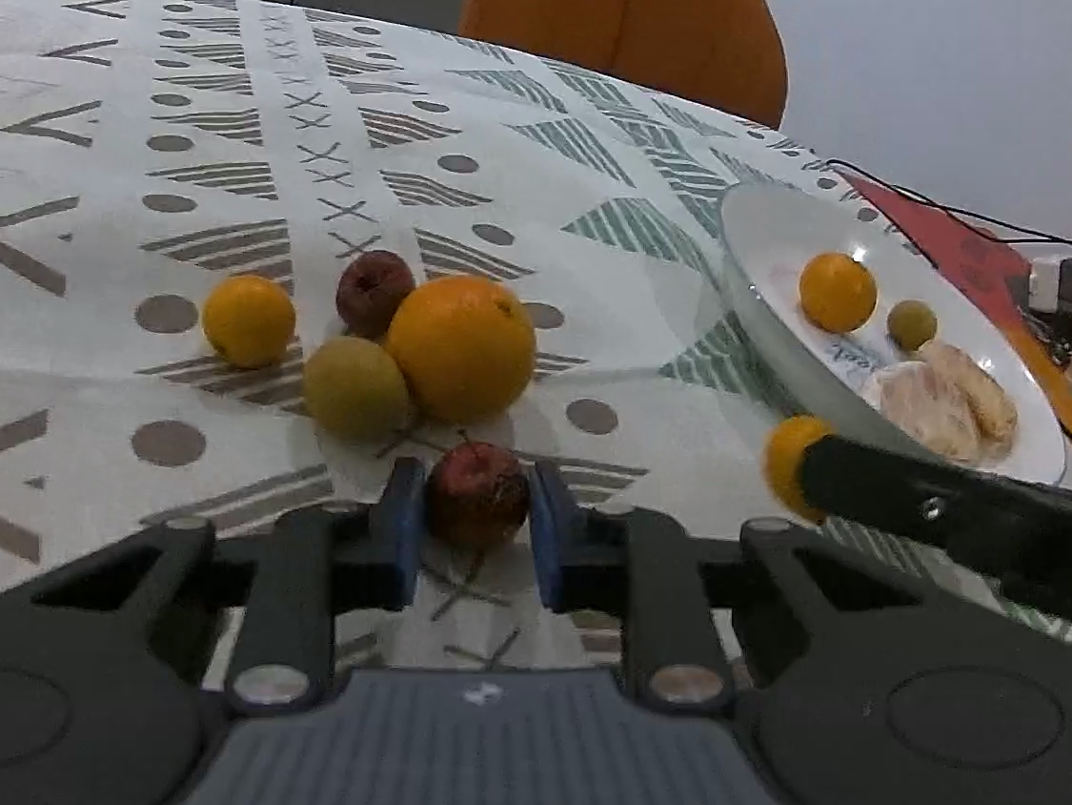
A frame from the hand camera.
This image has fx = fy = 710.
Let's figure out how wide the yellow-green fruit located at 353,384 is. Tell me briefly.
Probably around 25mm.
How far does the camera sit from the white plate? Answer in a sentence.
The white plate sits about 329mm away.
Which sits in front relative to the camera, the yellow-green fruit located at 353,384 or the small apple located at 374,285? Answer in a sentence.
The yellow-green fruit is nearer.
